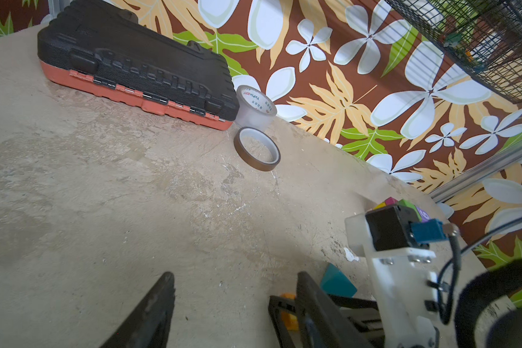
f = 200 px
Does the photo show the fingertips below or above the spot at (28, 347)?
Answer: The fingertips appear above the spot at (28, 347) in the photo.
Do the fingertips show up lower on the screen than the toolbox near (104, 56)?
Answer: Yes.
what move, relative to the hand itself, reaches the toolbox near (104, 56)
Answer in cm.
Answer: The move is 16.1cm to the left, 9.1cm up and 22.7cm forward.
